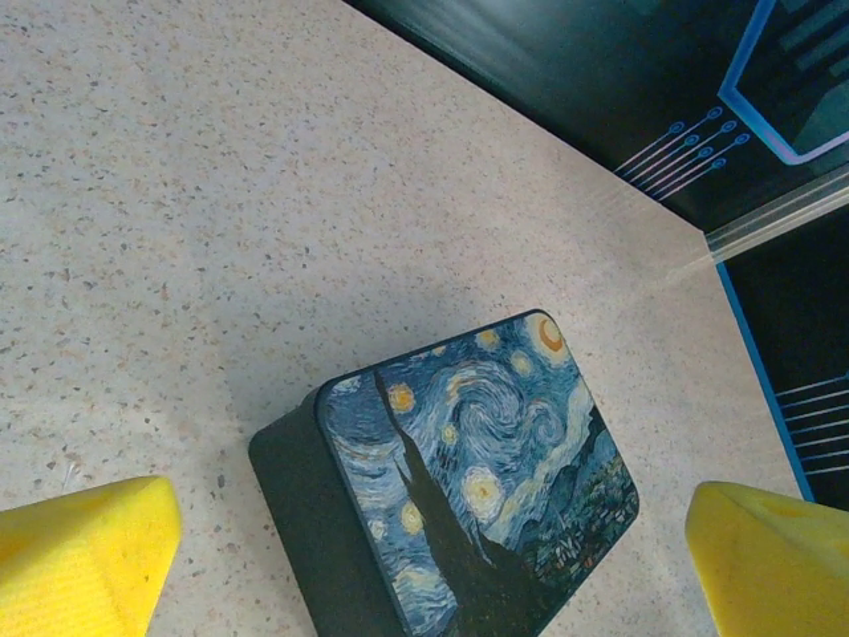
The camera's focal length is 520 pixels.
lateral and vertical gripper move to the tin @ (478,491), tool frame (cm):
right by 2.0, then down by 9.4
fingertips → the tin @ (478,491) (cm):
13.6
